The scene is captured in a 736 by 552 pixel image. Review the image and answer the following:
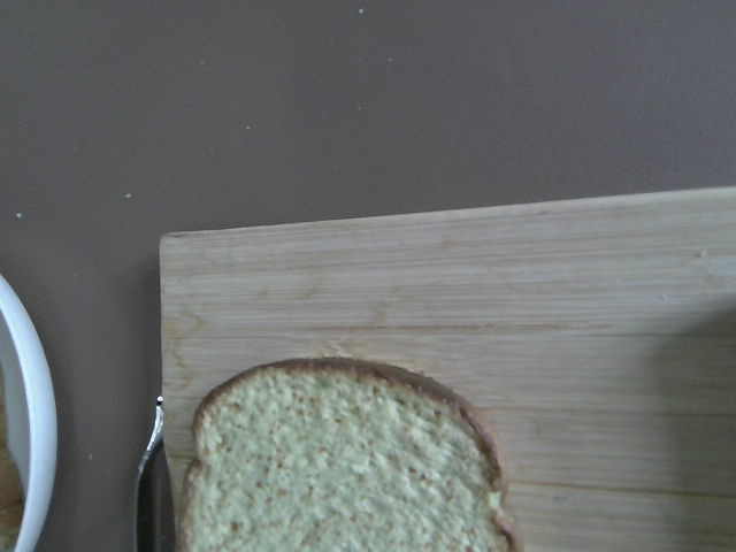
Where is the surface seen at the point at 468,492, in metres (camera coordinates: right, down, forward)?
(0.028, 0.062, 0.151)

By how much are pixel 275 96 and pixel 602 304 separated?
14.7cm

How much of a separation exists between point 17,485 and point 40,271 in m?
0.098

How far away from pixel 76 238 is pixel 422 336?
17.1cm

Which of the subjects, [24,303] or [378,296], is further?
[24,303]

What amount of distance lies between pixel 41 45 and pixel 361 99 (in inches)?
6.70

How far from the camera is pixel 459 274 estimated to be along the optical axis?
17.4cm

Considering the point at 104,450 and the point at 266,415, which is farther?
the point at 104,450

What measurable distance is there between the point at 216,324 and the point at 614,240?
0.461 ft

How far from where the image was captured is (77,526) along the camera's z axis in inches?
9.31

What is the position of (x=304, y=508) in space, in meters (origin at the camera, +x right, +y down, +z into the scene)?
(-0.020, 0.073, 0.165)

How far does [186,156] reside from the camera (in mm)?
229

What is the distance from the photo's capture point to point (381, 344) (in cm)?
18.1

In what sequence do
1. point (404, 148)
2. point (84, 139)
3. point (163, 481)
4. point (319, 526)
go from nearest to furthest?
point (319, 526)
point (404, 148)
point (163, 481)
point (84, 139)

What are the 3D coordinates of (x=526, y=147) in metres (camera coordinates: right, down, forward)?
(0.055, -0.044, 0.186)

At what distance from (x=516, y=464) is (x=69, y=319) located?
20.3 cm

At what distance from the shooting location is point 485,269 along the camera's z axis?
0.172 metres

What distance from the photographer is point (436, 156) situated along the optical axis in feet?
0.642

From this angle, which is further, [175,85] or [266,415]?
[175,85]

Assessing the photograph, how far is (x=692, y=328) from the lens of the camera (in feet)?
0.503

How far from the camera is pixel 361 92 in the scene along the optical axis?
0.206 meters

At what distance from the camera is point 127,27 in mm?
242

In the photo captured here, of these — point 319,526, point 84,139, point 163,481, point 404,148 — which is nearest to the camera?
point 319,526
